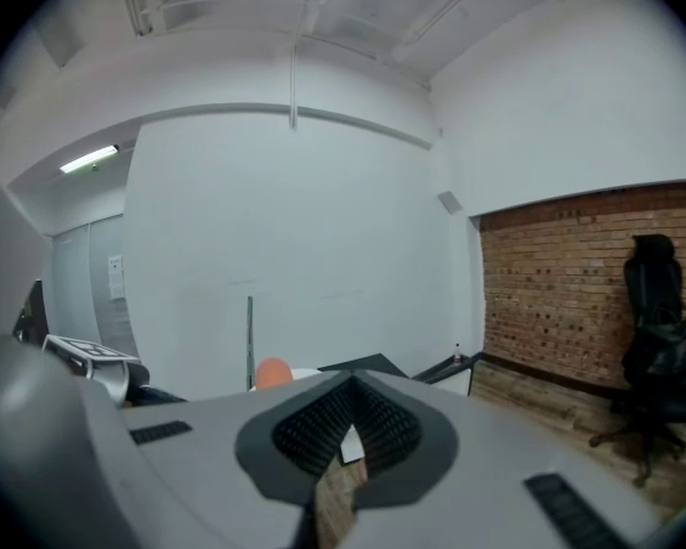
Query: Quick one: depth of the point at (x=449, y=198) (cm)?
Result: 135.6 cm
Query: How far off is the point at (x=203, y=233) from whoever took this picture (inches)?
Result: 32.3 in
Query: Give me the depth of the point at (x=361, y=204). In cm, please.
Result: 114.7 cm
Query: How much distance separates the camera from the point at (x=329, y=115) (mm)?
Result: 1037 mm
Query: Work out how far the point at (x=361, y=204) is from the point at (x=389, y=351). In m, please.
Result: 1.030 m
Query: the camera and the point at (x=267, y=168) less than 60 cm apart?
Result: no
